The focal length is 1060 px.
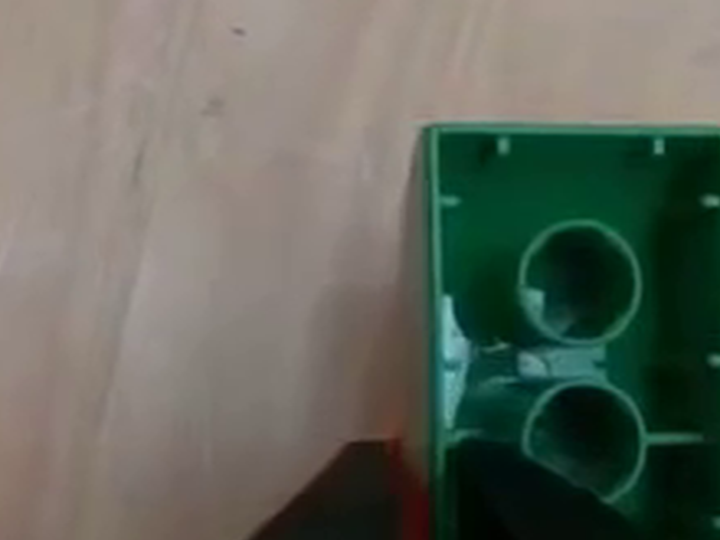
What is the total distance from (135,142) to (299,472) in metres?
0.05

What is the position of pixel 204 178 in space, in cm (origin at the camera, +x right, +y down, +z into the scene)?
(-2.2, -1.3, 15.1)

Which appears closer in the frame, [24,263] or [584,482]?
[584,482]

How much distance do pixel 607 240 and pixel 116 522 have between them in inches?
2.98

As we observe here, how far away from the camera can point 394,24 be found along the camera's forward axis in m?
0.16

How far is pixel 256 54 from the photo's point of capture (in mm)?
156

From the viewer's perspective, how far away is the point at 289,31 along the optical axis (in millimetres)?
157

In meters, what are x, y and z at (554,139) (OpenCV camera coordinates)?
(0.019, -0.013, 0.105)

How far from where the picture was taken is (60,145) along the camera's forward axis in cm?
14.9

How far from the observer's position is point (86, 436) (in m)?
0.14

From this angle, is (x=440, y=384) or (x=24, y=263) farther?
(x=24, y=263)

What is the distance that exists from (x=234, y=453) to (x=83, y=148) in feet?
0.16

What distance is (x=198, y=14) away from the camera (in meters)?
0.16

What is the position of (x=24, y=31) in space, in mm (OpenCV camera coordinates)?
(-48, -34, 152)

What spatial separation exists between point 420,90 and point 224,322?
4.5 centimetres

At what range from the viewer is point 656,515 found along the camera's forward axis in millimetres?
108

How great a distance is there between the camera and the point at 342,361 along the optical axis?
14.8cm

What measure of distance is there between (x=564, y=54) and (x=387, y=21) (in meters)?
0.03

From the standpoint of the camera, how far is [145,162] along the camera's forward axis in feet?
0.49
